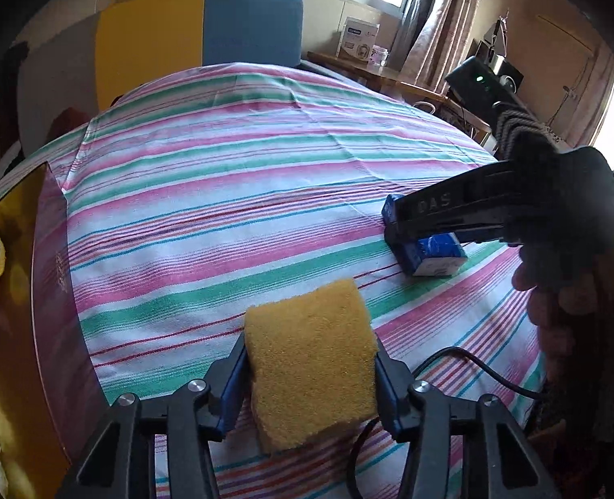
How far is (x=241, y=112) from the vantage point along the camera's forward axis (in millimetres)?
325

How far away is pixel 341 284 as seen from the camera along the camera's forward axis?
0.122 metres

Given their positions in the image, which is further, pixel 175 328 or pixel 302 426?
pixel 175 328

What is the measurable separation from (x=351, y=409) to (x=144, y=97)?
0.468 meters

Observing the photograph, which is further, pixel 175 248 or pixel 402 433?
pixel 175 248

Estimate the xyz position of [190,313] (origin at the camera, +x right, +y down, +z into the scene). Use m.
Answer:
(-0.069, 0.036, 0.132)

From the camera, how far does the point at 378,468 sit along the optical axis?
9.0 centimetres

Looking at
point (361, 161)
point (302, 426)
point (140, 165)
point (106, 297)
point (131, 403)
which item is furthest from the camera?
point (361, 161)

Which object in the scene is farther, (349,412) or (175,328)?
(175,328)

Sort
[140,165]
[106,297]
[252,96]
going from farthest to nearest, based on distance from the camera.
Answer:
1. [252,96]
2. [140,165]
3. [106,297]

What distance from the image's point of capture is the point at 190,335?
12.3 centimetres

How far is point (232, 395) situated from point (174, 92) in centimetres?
42.4

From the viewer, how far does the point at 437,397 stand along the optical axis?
6.4 cm

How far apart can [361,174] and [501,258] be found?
19.4cm

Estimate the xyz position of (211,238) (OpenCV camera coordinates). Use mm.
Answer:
(-69, -9, 172)

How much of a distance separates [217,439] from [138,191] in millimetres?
218

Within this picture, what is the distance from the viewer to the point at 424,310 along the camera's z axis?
0.535 ft

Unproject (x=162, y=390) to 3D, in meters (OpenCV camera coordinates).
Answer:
(-0.076, 0.072, 0.099)

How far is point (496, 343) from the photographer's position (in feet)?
0.498

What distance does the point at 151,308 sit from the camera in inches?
5.02

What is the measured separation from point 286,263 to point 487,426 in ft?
0.487

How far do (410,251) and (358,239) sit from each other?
4.3 centimetres

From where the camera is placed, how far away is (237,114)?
31.9 centimetres
